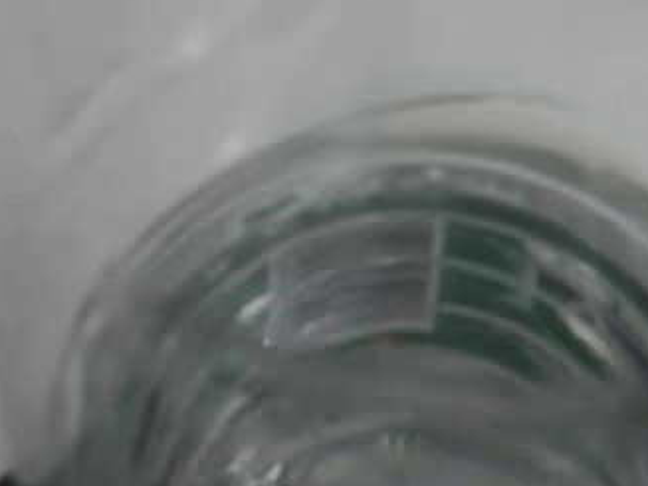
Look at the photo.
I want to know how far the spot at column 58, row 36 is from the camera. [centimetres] 26.0 cm
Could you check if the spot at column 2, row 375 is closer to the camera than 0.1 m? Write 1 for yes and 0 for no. 0
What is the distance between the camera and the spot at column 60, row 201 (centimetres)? 22.0 cm
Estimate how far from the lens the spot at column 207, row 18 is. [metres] 0.269 m
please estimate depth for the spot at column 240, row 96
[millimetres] 247 mm
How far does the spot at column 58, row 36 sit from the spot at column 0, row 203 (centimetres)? 5.8 cm
